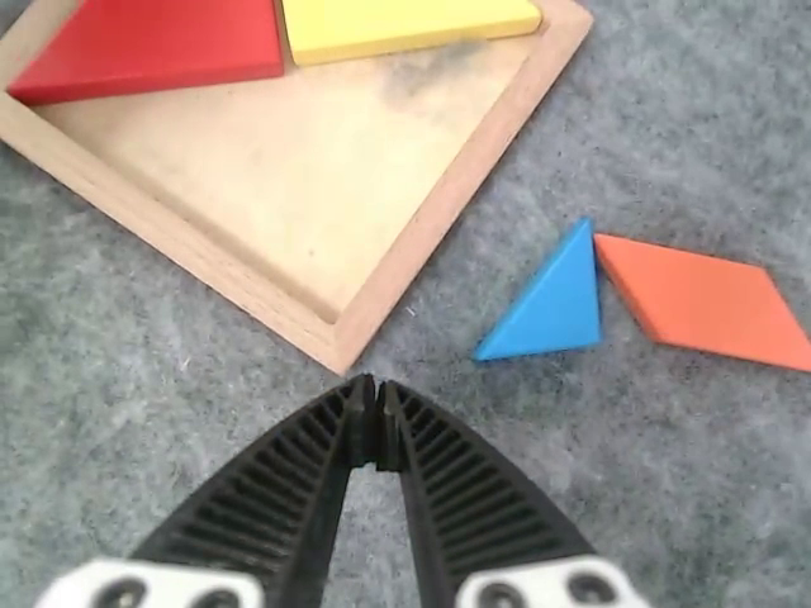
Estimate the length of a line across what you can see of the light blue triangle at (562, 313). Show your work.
Actual span ≈ 2.5 cm
Edges: (526, 285), (599, 342)
Span in the image = sqrt((599 - 526)^2 + (342 - 285)^2) = 93 px
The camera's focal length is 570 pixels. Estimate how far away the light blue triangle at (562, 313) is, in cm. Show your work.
Distance = focal length * actual span / span in the image = 570 * 2.5 / 93 = 15.3 cm
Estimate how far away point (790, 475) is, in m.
0.162
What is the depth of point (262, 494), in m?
0.091
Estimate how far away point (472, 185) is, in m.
0.156
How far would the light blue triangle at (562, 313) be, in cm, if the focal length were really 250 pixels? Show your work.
Distance = focal length * actual span / span in the image = 250 * 2.5 / 93 = 6.7 cm
